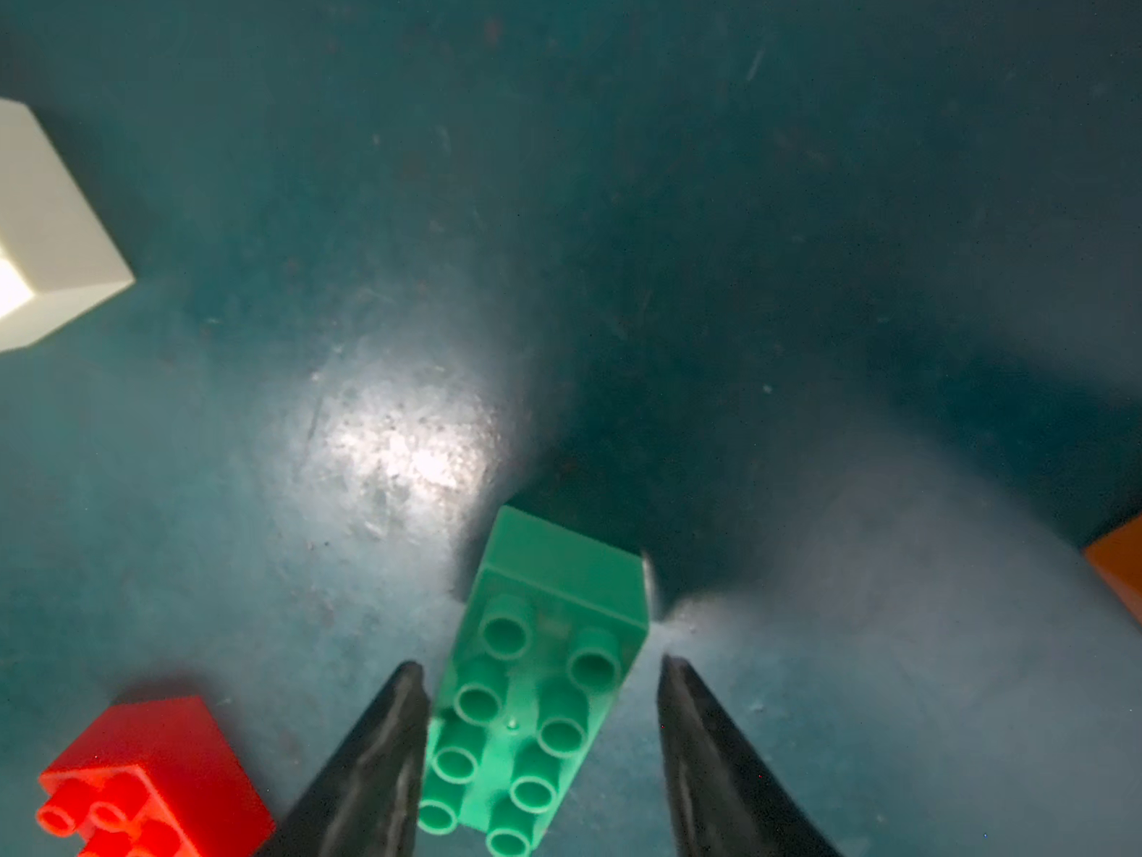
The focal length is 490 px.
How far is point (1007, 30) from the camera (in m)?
0.072
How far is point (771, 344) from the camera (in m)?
0.089
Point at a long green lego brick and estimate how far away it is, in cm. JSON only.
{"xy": [554, 626], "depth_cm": 8.8}
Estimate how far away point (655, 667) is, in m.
0.114
